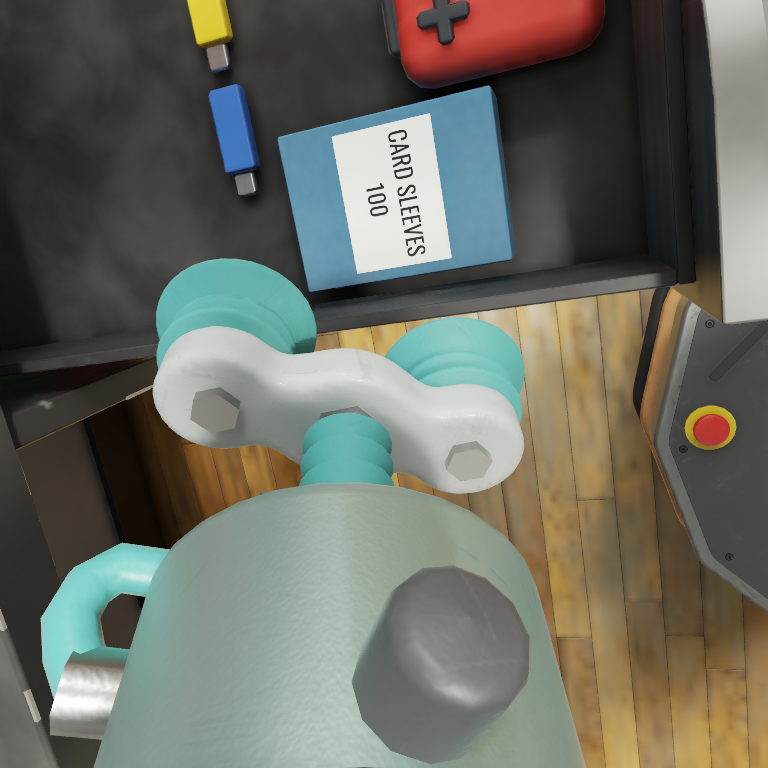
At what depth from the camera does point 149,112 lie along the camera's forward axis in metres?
0.32

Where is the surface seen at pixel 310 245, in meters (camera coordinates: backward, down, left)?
(-0.290, -0.066, 0.035)

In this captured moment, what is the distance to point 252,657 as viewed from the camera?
53mm

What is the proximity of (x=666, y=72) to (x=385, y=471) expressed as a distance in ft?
0.58

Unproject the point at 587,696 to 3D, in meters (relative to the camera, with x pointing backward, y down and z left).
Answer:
(-1.042, 0.531, -0.346)

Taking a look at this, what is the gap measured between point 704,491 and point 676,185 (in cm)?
52.9

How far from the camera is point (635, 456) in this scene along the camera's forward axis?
2.981ft

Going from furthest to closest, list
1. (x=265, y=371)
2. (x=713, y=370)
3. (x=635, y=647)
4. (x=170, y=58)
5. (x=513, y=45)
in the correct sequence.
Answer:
1. (x=635, y=647)
2. (x=713, y=370)
3. (x=170, y=58)
4. (x=513, y=45)
5. (x=265, y=371)

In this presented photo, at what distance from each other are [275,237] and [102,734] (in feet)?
0.93

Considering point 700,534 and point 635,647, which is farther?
point 635,647

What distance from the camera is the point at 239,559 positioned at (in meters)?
0.06

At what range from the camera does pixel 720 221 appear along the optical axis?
0.589ft

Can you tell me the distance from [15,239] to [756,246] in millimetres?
379

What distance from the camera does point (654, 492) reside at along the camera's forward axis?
918mm

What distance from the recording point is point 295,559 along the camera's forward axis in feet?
0.20

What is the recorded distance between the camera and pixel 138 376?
356 millimetres

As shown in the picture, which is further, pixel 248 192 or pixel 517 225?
pixel 248 192

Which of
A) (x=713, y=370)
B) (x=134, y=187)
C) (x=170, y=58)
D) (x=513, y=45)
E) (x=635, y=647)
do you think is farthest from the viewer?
(x=635, y=647)

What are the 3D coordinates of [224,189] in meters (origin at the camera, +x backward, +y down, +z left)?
(-0.323, -0.102, 0.084)

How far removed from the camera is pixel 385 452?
104mm

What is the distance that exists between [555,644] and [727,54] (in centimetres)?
102.7

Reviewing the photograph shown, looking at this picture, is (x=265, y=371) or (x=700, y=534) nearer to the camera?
(x=265, y=371)

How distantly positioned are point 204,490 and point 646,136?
102.1 centimetres
